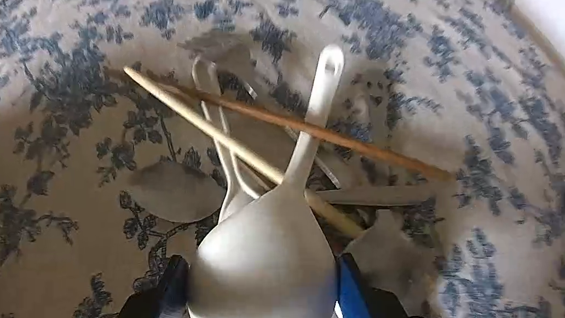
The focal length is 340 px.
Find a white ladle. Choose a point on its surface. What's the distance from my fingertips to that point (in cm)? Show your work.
Where the fingertips would meet: at (262, 265), depth ≈ 13.1 cm
White ladle: at (261, 302), depth ≈ 10.4 cm
Ahead = object depth − fingertip depth = 10.4 − 13.1 = -2.7 cm
Right of the fingertips ≈ 0.0 cm
Down from the fingertips ≈ 0.6 cm
Distance = √(ahead² + right² + down²) = √((-2.7)² + 0.0² + 0.6²) = 2.8 cm
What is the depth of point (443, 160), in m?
0.182
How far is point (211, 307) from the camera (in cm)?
10.8
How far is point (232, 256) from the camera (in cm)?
10.9
